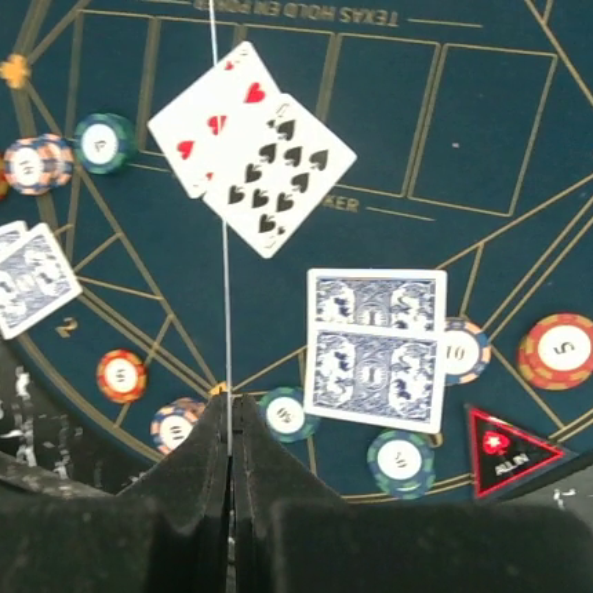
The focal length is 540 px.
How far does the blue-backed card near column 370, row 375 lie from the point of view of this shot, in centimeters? 35.1 centimeters.
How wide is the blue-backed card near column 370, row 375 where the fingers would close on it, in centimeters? 6.2 centimeters.
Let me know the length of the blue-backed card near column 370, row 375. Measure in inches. 3.5 inches.
